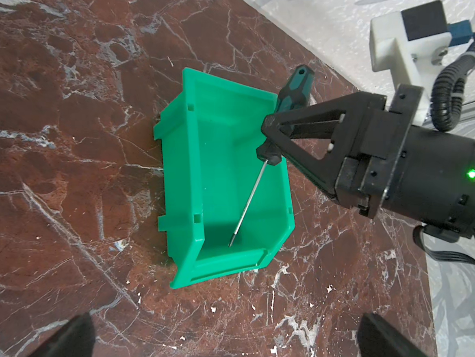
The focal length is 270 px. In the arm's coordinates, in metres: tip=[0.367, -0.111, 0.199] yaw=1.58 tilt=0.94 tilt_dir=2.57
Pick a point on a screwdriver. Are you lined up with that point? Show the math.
Screwdriver: at (293, 94)
Going straight down, the gripper lands at: (93, 289)
Offset right in the picture ≈ 0.109 m
Offset up in the picture ≈ 0.148 m
Picture right, in the arm's axes = (cos(yaw), sin(yaw)) = (cos(1.58), sin(1.58)) = (-0.009, 1.000)
Picture up, in the arm's axes = (-sin(yaw), cos(yaw)) = (-1.000, -0.009)
Move = offset right · picture right + offset up · picture up = 0.109 · (-0.009, 1.000) + 0.148 · (-1.000, -0.009) = (-0.149, 0.108) m
Goal = tip + move = (0.367, -0.111) + (-0.149, 0.108) = (0.218, -0.003) m
Length of the move = √((-0.149)² + 0.108²) = 0.184 m
Lined up (within 0.02 m)? 0.184 ≥ 0.02, so no
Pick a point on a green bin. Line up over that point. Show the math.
Green bin: at (207, 128)
Going straight down, the gripper lands at: (93, 289)
Offset right in the picture ≈ 0.110 m
Offset up in the picture ≈ 0.168 m
Picture right, in the arm's axes = (cos(yaw), sin(yaw)) = (cos(1.58), sin(1.58)) = (-0.009, 1.000)
Picture up, in the arm's axes = (-sin(yaw), cos(yaw)) = (-1.000, -0.009)
Move = offset right · picture right + offset up · picture up = 0.110 · (-0.009, 1.000) + 0.168 · (-1.000, -0.009) = (-0.169, 0.108) m
Goal = tip + move = (0.367, -0.111) + (-0.169, 0.108) = (0.198, -0.003) m
Length of the move = √((-0.169)² + 0.108²) = 0.201 m
Already lined up (within 0.02 m)? 0.201 ≥ 0.02, so no
